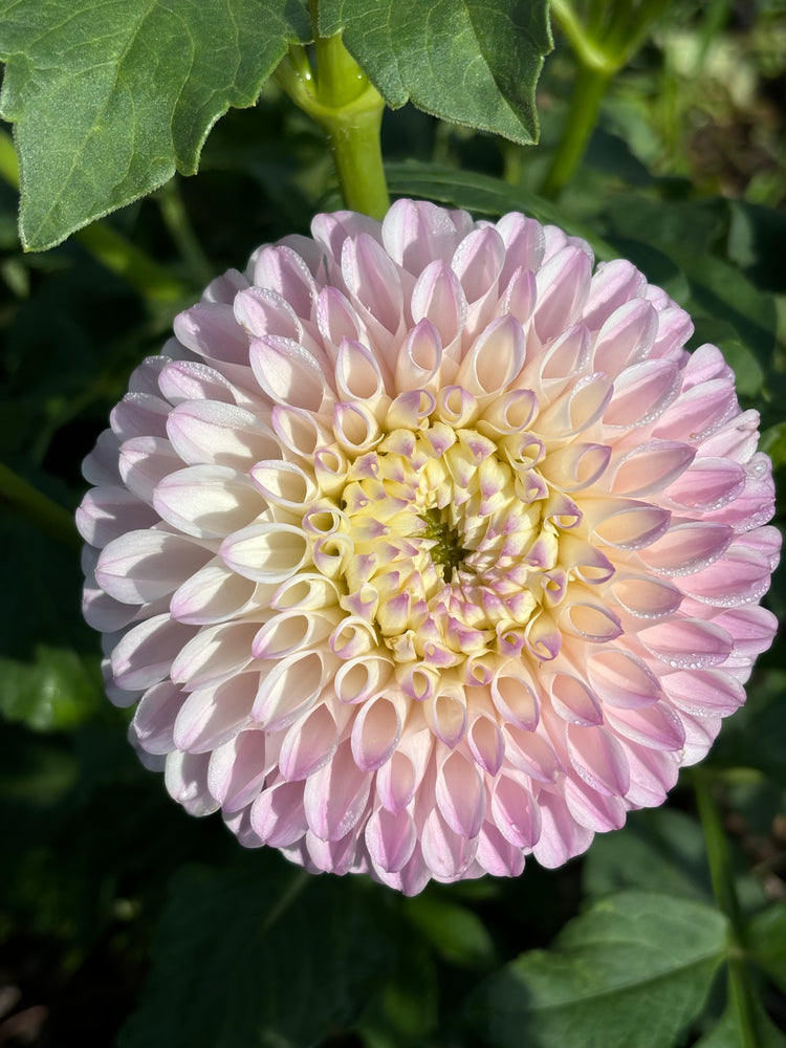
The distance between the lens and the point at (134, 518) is 23.3 cm.
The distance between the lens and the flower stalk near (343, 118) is 23.2 cm.
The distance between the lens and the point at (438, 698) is 22.9 cm.
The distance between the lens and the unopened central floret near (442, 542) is 24.2 cm.
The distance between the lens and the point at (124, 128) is 20.2 cm.
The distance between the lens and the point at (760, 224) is 35.4 cm.
